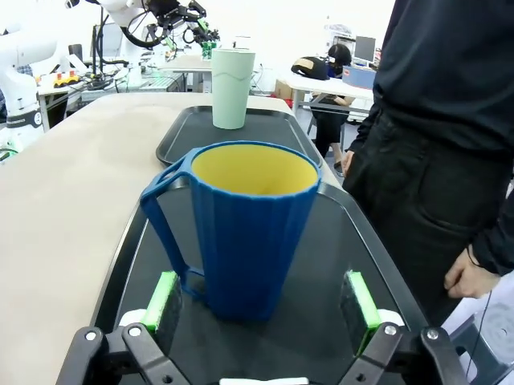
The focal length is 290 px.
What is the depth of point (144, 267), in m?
0.24
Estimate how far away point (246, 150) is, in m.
0.19
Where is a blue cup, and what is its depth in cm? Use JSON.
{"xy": [249, 184], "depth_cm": 19.9}
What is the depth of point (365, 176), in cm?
49.0
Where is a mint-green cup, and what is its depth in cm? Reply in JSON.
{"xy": [233, 63], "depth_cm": 49.7}
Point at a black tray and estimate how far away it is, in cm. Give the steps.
Pixel: (193, 131)
Edge pixels: (166, 135), (307, 136)
Size in the image = sqrt((307 - 166)**2 + (136 - 135)**2) = 141 px
Real size ~ 27.1 cm
Depth = focal length * real size / size in the image = 290 * 27.1 / 141 = 55.7 cm
